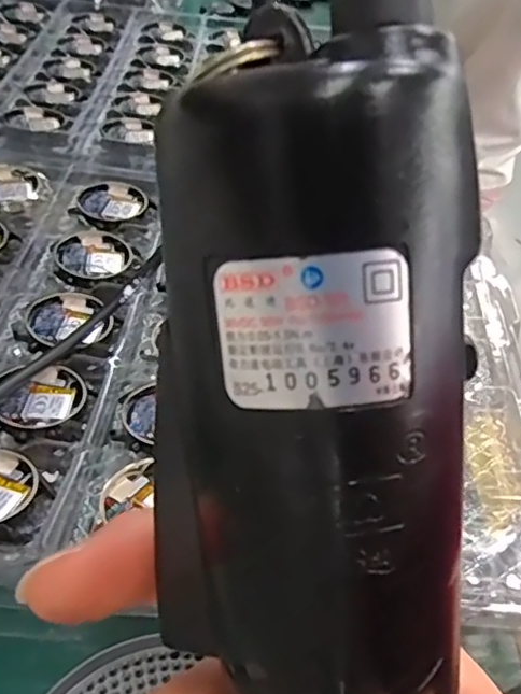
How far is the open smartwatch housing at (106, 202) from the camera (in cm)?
41.5
